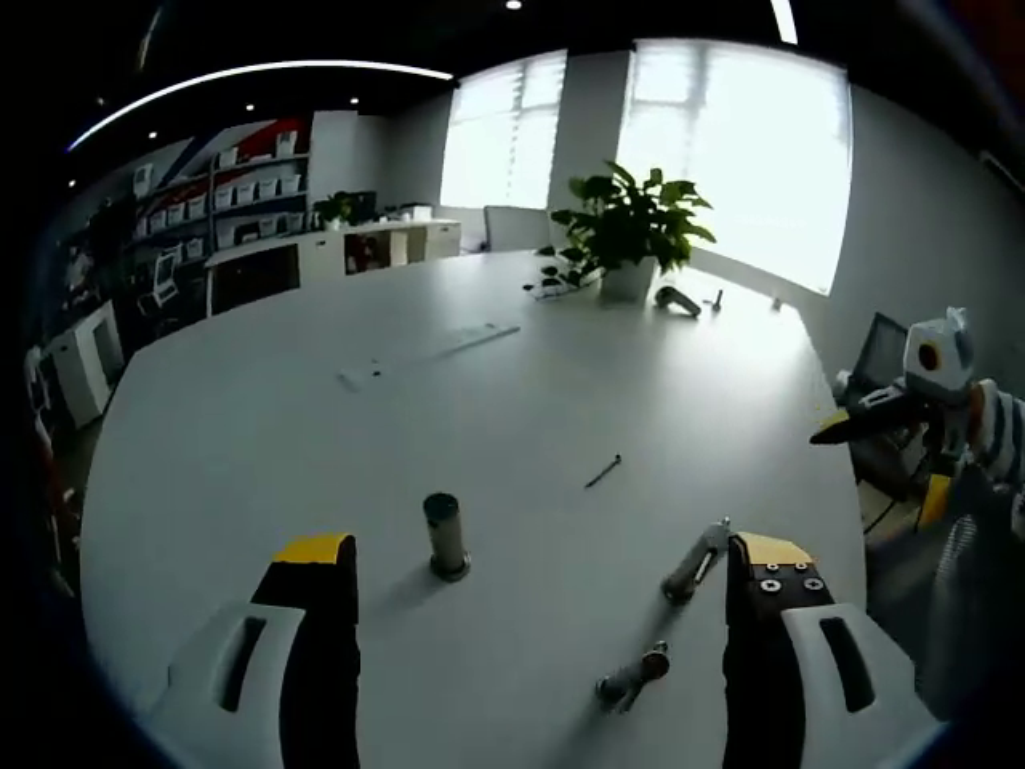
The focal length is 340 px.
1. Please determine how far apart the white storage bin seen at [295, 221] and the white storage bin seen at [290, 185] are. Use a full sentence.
The segment joining the white storage bin seen at [295, 221] and the white storage bin seen at [290, 185] has a length of 0.562 m.
